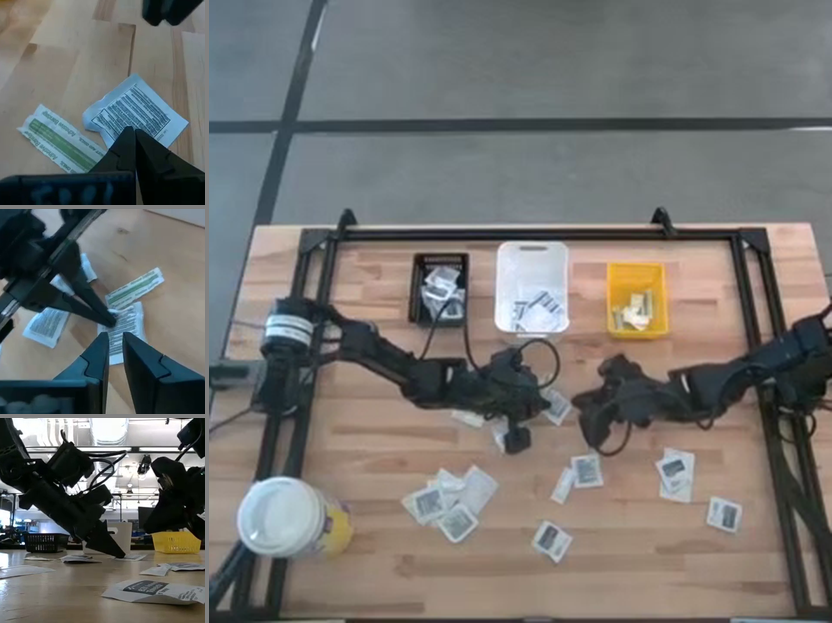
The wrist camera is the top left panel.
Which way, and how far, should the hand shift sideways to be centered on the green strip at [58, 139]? 4.6 cm left.
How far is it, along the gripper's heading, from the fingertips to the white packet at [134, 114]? 1.5 cm.
